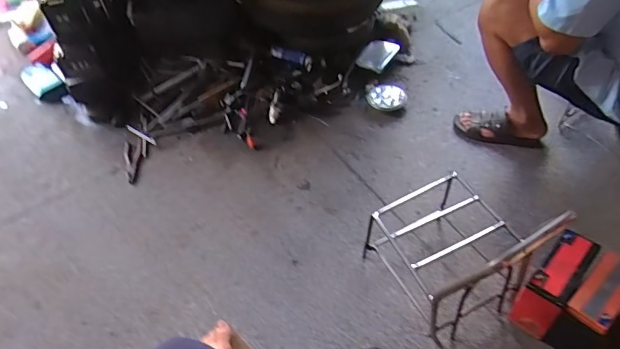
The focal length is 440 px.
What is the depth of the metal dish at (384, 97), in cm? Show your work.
Edges: (365, 96), (407, 99)
True size ≈ 14.4 cm
Apparent size = √((407 - 365)² + (99 - 96)²) = 42 px
Depth = focal length × true size / apparent size = 440 × 14.4 / 42 = 150.9 cm
